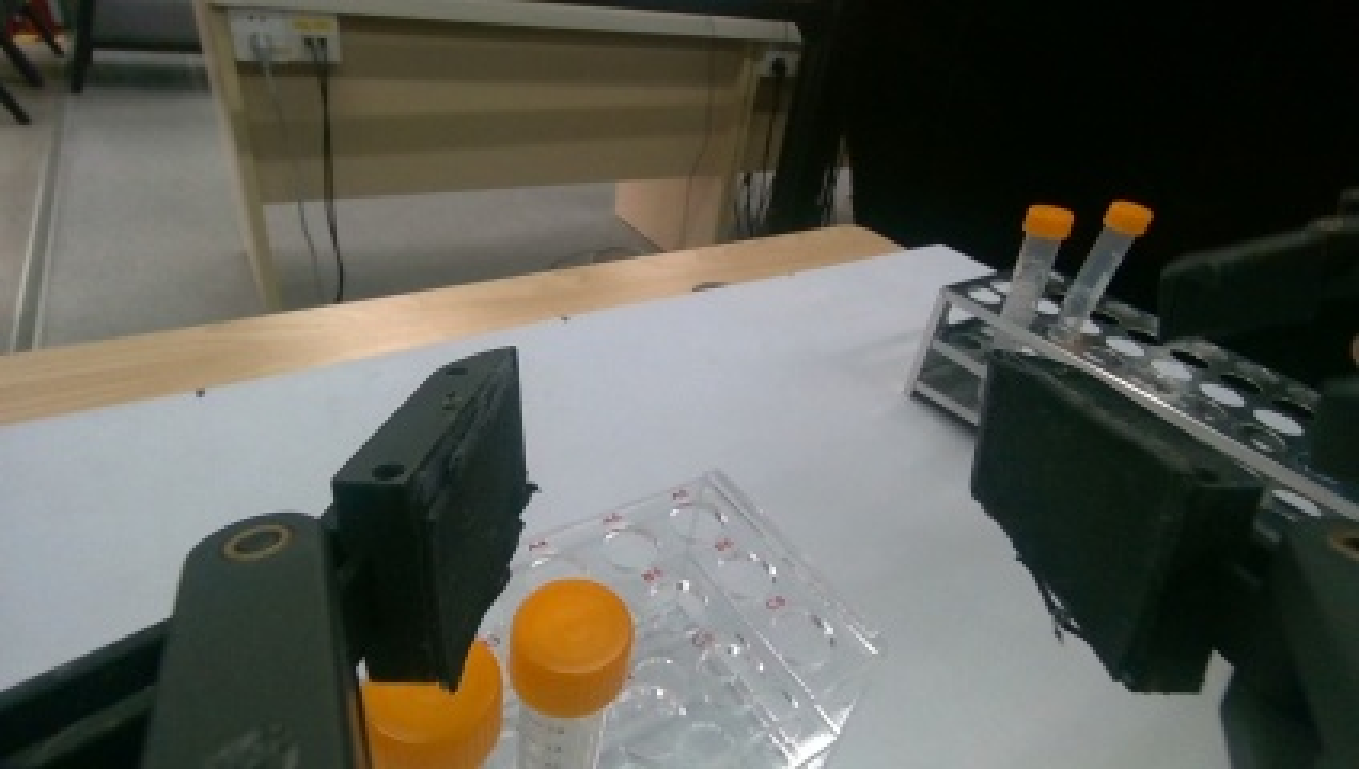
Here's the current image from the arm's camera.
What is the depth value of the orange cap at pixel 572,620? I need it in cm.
Roughly 11.7 cm.
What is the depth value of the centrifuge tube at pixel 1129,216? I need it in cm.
Roughly 36.8 cm.
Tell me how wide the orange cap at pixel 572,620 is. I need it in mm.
19 mm wide.
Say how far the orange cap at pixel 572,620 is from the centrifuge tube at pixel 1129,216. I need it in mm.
384 mm or so.
